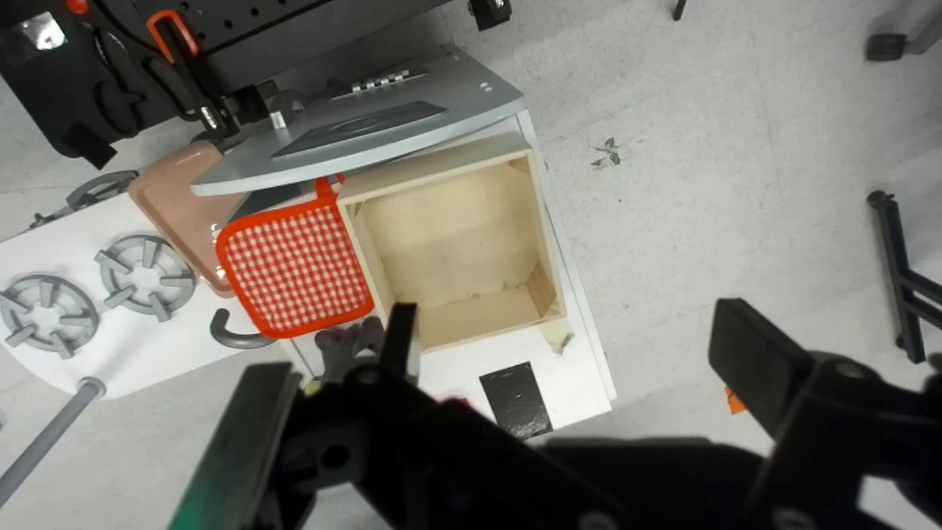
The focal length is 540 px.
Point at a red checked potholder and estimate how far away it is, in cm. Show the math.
Pixel: (285, 255)
Opposite edges: (271, 211), (313, 330)
Apparent span = √((313 − 271)² + (330 − 211)²) = 126 px
Real span ≈ 10.4 cm
Depth = focal length × real span ÷ apparent span = 540 × 10.4 ÷ 126 = 44.6 cm
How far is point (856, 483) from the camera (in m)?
0.077
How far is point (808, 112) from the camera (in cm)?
124.4
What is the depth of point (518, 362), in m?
0.479
